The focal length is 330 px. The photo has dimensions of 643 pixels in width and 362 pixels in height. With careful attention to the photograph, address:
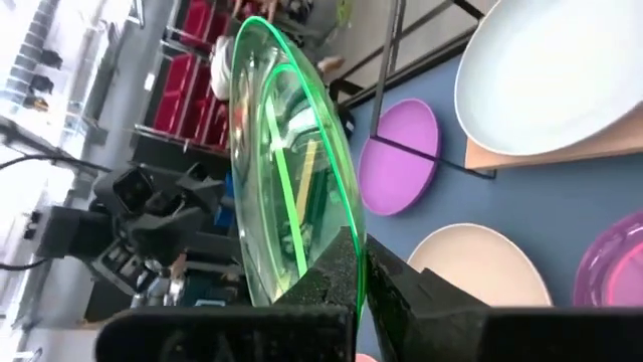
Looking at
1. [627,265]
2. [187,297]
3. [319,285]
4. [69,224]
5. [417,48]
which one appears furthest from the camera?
[187,297]

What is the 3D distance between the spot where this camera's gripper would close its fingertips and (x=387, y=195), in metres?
0.448

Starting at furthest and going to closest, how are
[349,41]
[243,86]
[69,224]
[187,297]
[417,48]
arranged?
[349,41] > [187,297] > [417,48] > [69,224] > [243,86]

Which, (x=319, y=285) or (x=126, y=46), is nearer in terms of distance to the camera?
(x=319, y=285)

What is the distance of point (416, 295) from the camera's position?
0.206ft

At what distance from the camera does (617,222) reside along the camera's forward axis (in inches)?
10.67

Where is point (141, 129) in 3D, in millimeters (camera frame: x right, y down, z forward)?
(-2175, -647, 3879)

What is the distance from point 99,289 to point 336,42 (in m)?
3.919

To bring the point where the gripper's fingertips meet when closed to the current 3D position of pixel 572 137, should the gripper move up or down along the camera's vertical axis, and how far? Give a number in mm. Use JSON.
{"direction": "up", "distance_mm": 56}

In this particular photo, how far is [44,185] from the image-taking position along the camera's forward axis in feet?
10.886

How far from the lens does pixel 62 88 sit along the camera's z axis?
134.01 inches

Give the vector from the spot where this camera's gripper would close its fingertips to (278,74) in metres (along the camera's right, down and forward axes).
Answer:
(-0.032, -0.071, 0.050)

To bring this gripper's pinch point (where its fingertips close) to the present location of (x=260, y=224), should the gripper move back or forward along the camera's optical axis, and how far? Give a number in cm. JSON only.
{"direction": "forward", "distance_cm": 8.5}

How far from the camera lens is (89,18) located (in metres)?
3.580

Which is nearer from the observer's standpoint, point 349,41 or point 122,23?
point 349,41

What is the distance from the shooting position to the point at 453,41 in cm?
48.5

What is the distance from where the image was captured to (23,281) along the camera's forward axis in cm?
387.4

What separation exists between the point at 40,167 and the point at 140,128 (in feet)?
3.385

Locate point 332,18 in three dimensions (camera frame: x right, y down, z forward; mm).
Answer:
(98, -1742, 3438)

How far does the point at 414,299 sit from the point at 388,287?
0.011 m

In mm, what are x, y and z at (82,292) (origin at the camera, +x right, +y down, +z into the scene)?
(-2971, 1347, 3997)

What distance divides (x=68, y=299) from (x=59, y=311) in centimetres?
16.9

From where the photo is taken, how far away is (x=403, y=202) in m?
0.506

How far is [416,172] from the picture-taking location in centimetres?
50.2

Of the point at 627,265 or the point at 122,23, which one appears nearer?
the point at 627,265

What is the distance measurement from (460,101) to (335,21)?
133.29 inches

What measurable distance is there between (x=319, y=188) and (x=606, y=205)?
282 millimetres
